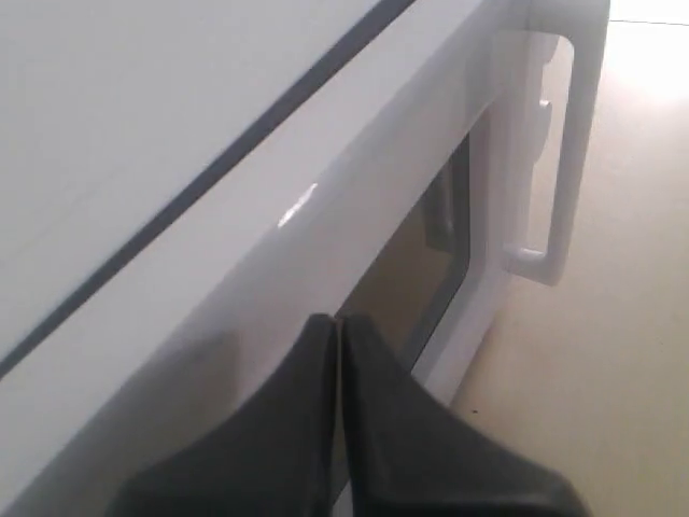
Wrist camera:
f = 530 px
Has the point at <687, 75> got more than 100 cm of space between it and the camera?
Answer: no
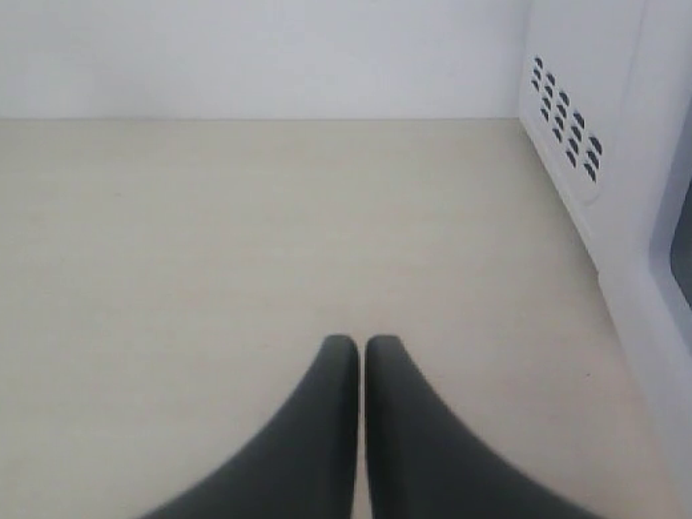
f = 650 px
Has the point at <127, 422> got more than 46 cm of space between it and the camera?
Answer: no
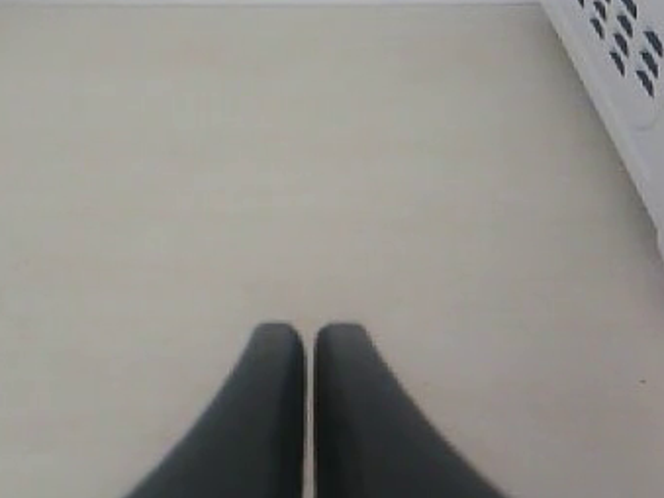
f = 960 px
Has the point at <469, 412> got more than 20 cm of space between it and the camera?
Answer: yes
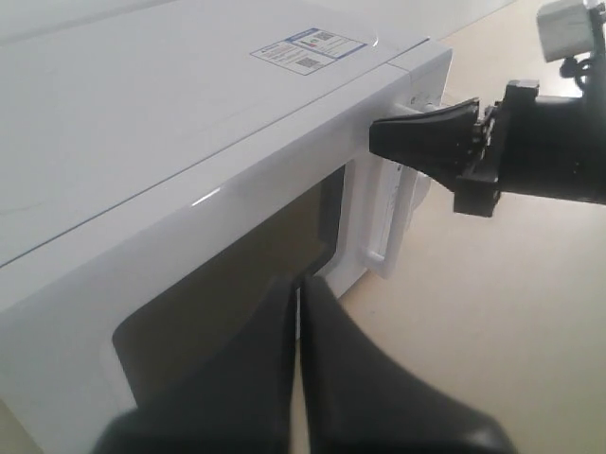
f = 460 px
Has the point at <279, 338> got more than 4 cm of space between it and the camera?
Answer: yes
